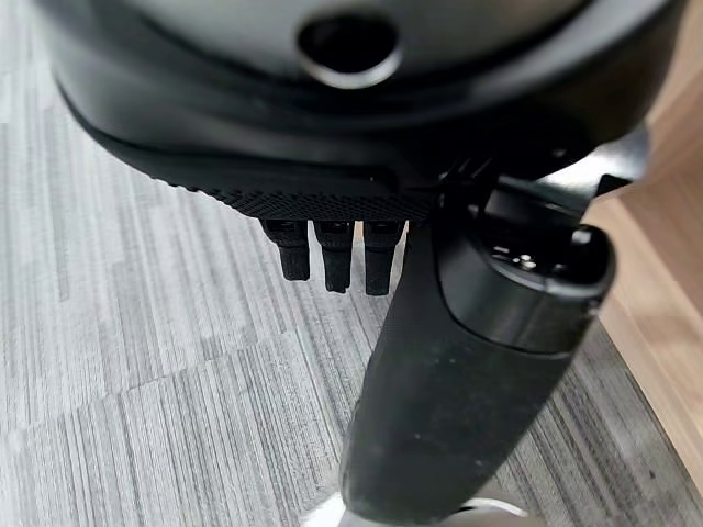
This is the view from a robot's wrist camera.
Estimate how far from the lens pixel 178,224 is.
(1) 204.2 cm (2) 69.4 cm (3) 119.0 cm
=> (2) 69.4 cm
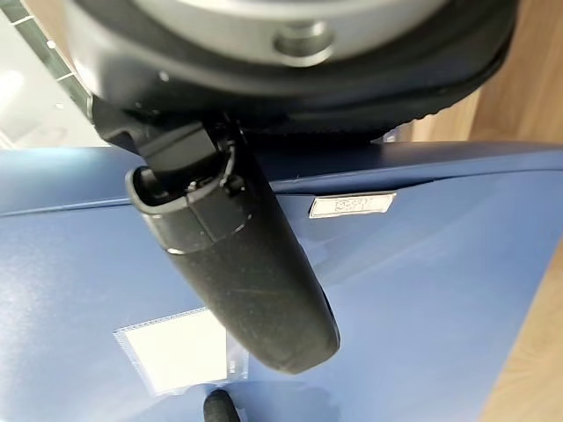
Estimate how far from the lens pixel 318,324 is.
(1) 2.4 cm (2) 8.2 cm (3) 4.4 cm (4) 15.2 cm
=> (2) 8.2 cm
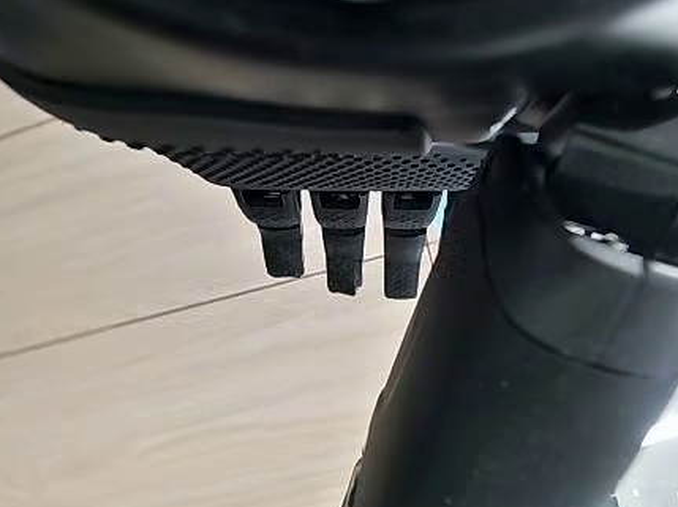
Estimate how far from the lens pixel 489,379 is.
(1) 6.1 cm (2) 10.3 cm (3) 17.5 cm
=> (1) 6.1 cm
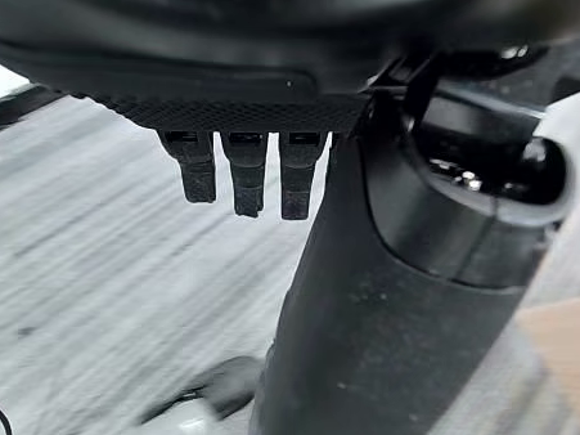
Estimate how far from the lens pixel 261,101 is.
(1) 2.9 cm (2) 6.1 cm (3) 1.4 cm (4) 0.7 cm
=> (2) 6.1 cm
